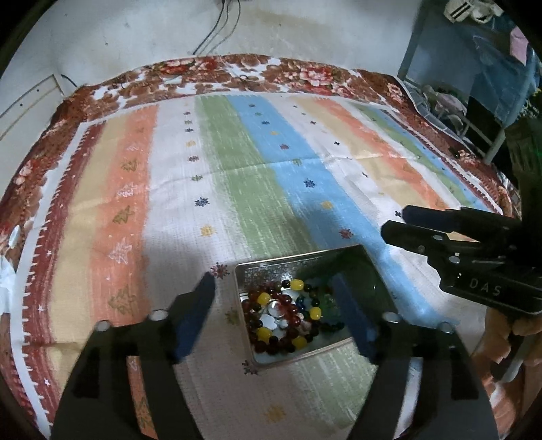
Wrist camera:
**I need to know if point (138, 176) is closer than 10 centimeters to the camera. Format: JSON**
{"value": false}

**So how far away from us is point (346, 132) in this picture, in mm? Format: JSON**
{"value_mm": 534}

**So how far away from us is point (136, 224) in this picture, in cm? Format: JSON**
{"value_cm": 25.4}

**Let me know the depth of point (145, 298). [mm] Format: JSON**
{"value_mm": 195}

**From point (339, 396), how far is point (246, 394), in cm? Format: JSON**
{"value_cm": 9.7}

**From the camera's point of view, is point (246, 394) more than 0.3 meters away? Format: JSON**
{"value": false}

